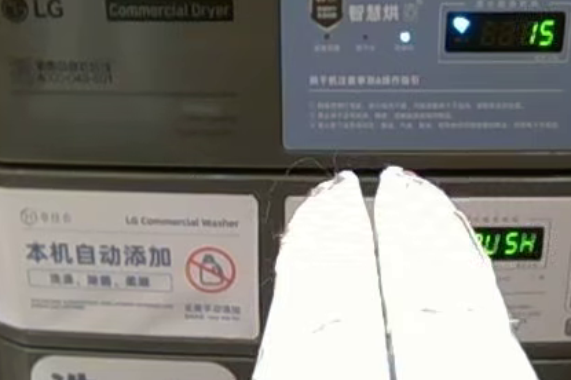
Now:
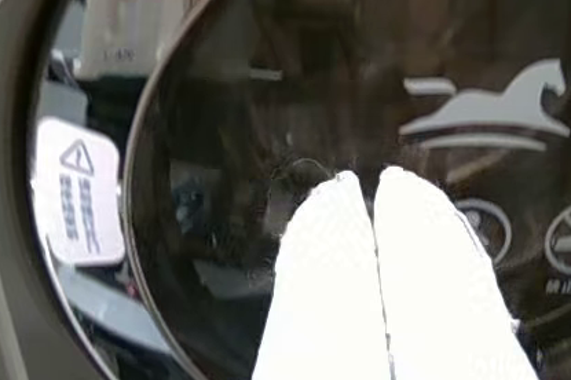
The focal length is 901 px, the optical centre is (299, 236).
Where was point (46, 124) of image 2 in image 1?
out of view
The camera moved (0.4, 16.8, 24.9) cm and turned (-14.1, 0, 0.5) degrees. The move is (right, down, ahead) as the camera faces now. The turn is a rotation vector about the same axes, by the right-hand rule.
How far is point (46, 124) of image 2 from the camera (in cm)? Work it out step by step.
In image 1: out of view, so can't triangulate
Estimated depth ≈ 51.0 cm
